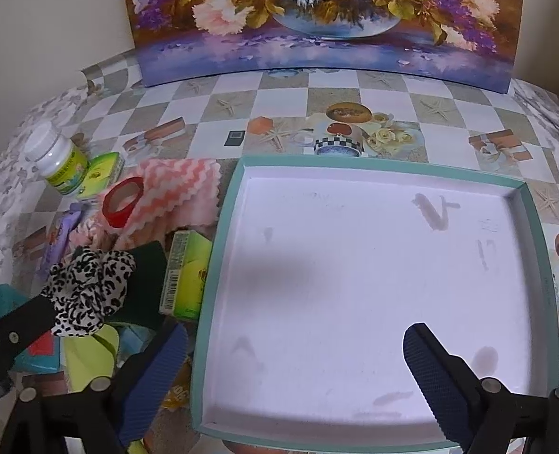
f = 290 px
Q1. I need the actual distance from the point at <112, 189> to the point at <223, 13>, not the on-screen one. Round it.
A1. Looks like 28 cm.

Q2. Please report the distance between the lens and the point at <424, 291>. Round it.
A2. Approximately 21 cm.

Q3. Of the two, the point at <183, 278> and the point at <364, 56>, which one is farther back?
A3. The point at <364, 56> is further.

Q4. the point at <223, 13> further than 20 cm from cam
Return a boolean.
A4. True

